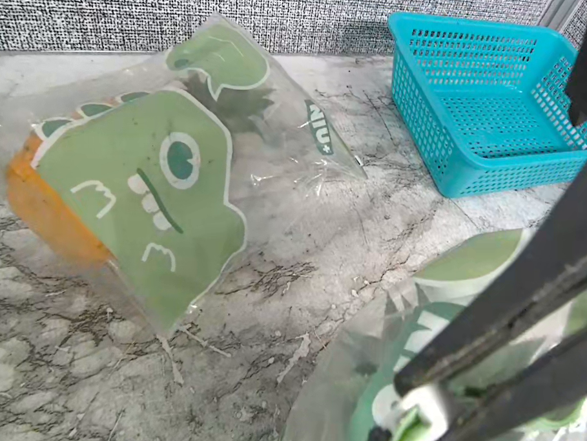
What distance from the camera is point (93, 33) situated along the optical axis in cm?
57.7

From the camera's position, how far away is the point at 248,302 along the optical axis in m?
0.418

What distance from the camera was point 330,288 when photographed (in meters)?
0.437

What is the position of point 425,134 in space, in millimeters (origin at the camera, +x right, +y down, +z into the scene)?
(170, -102, 526)

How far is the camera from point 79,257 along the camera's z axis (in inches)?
13.91

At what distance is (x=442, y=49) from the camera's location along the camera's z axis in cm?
60.1

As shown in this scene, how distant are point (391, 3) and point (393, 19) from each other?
13.5 cm

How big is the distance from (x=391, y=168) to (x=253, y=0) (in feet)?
0.943

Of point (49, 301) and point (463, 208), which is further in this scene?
point (463, 208)

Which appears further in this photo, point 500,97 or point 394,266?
point 500,97

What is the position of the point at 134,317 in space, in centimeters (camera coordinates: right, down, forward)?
(-12.4, 7.4, 39.6)

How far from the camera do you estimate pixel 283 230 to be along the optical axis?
18.27 inches

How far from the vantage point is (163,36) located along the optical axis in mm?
605

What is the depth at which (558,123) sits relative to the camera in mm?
646

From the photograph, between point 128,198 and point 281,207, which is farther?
point 281,207

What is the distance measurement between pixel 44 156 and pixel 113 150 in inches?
1.61

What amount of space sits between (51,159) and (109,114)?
0.053 meters
